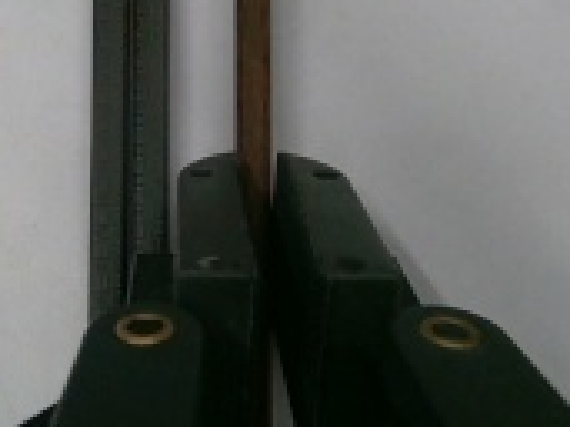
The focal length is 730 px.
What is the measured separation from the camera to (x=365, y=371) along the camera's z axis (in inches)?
3.03

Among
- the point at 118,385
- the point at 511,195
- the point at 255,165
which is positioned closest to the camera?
the point at 118,385

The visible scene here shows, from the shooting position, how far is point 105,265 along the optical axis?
107mm

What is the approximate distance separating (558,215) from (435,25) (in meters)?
0.037

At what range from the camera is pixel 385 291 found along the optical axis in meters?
0.075

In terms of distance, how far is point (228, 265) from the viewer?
74 mm

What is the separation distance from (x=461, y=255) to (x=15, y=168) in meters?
0.071

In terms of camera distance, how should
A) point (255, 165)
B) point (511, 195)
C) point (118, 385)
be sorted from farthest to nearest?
point (511, 195) → point (255, 165) → point (118, 385)

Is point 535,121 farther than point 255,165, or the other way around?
point 535,121

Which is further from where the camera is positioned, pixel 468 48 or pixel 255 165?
pixel 468 48

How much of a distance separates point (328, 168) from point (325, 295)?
2.7 centimetres

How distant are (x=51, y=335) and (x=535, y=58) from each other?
91mm

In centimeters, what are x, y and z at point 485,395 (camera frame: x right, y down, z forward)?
(1.6, 1.5, 6.5)

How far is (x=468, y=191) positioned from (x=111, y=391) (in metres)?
0.075

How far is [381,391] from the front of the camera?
2.96 inches

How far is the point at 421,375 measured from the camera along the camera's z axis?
0.219 feet

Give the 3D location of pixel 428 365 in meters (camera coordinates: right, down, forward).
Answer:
(0.012, 0.013, 0.068)

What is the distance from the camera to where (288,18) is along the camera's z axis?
12.4 centimetres

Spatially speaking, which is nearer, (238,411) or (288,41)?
(238,411)

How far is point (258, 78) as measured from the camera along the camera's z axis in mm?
109

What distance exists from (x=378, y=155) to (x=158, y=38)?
0.040 meters

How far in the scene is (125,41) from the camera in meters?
0.116

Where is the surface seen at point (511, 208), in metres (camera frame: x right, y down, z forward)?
(0.035, -0.001, 0.119)
